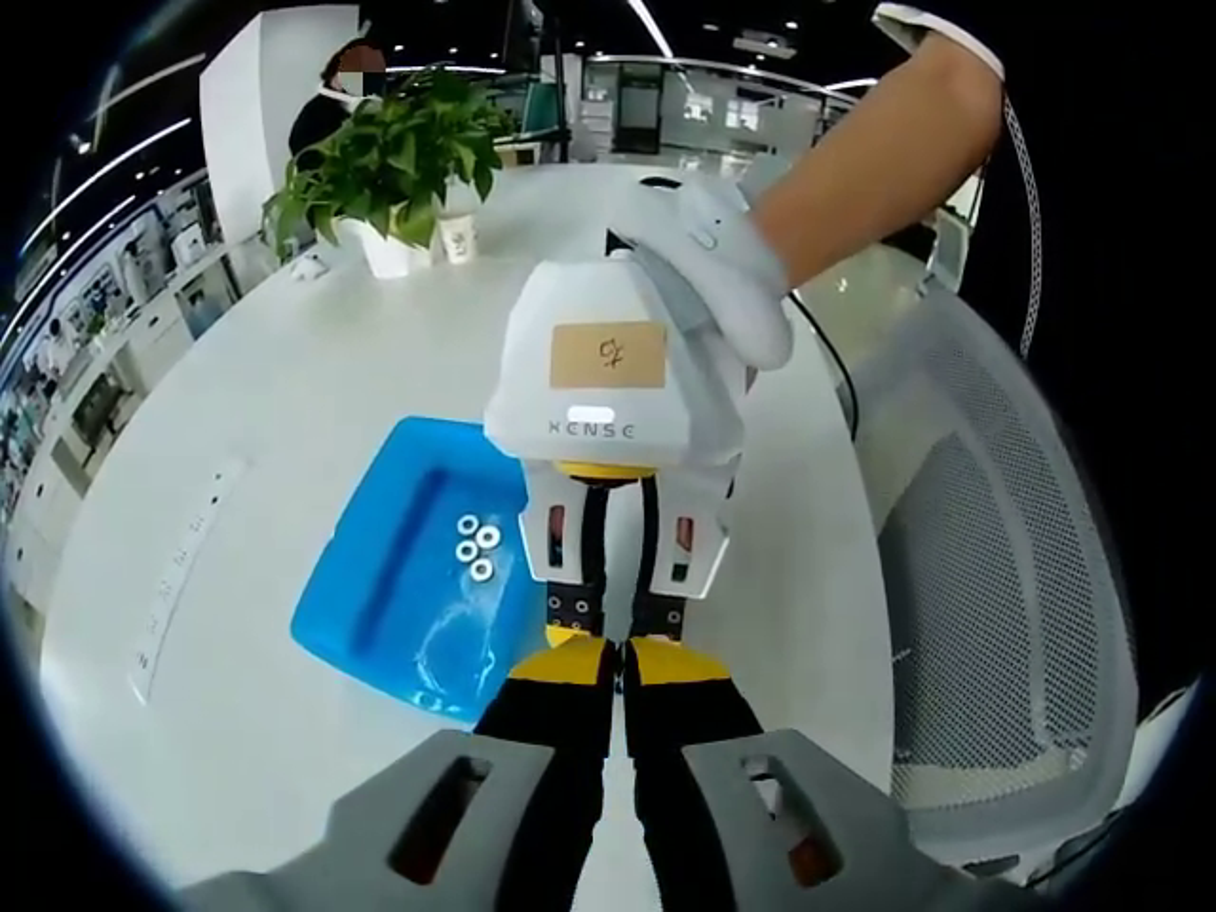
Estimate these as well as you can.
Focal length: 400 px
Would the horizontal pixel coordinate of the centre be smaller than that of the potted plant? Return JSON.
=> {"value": "no"}
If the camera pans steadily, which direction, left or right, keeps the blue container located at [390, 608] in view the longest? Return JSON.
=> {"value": "left"}
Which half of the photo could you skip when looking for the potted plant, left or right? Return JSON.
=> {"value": "right"}
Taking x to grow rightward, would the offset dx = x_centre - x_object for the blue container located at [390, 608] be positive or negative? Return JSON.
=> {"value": "positive"}
